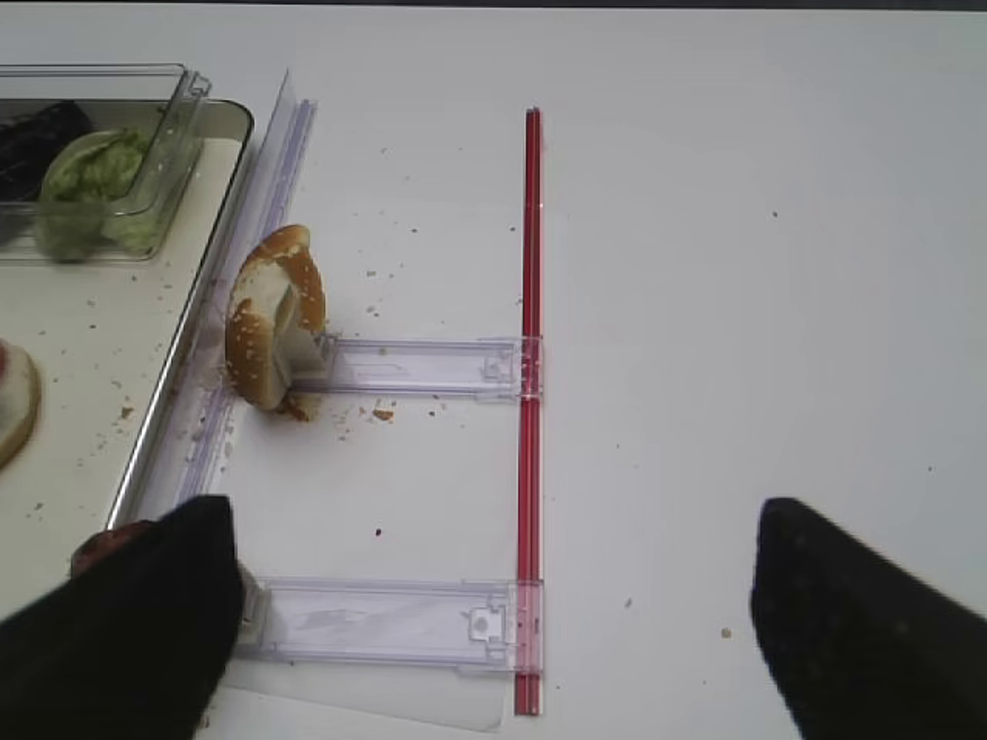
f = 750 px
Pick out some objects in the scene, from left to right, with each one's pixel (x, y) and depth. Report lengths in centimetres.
1. round bread slice: [19, 376]; 39.1 cm
2. clear plastic container: [97, 161]; 47.6 cm
3. green lettuce: [102, 167]; 47.6 cm
4. metal tray: [108, 343]; 42.1 cm
5. round bread slice: [276, 310]; 33.8 cm
6. clear plastic holder: [471, 626]; 33.0 cm
7. clear plastic holder: [481, 369]; 41.2 cm
8. red strip: [526, 688]; 31.4 cm

